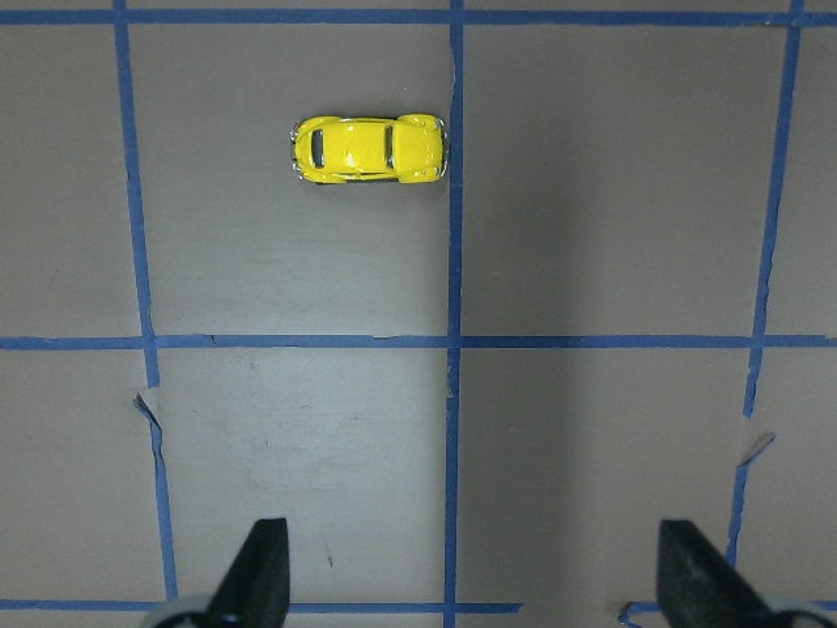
Query: Does the yellow beetle car lie left or right of the jaws?
Result: left
Query: In the picture from the camera on the wrist, what's the up/down difference between the yellow beetle car and the gripper's direction line? Give it in inches.
Result: up by 5.7 inches
